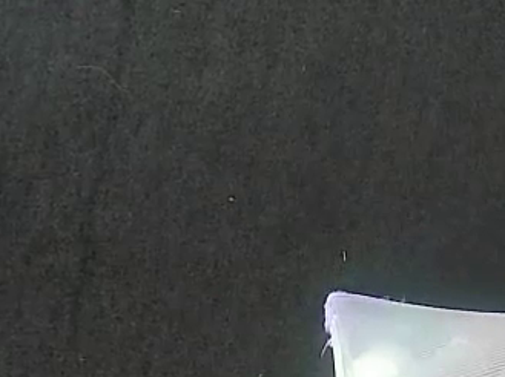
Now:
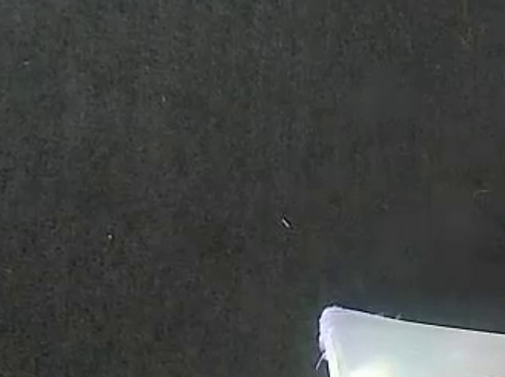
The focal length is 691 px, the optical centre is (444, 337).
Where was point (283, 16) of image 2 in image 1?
out of view
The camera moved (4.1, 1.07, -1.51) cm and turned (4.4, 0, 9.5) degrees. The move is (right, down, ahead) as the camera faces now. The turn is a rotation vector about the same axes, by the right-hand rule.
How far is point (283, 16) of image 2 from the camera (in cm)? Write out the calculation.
Same point in image 1: out of view, so can't triangulate
Estimated depth ≈ 23.4 cm
